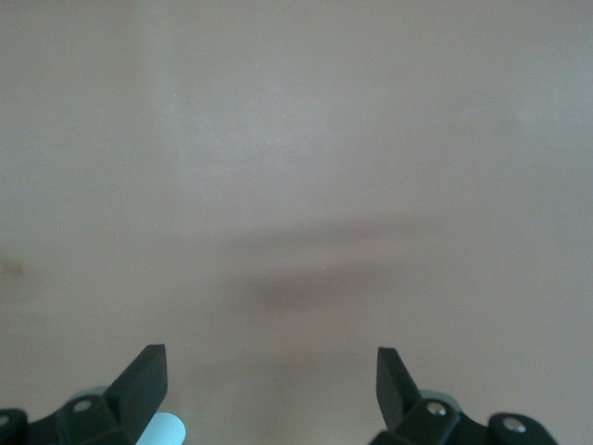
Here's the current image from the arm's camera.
Operator: In three-dimensional space, how far apart are the spot at (342, 184) and the spot at (273, 243), in centimetres? Round it.
Robot: About 14 centimeters.
Operator: how far is it the spot at (256, 225) to the spot at (87, 311)
(in centimetres) Round it.
Robot: About 31 centimeters.
Operator: Next, the distance between the spot at (434, 358) and the spot at (60, 360). (in centimetres) Round it.
Robot: About 63 centimeters.
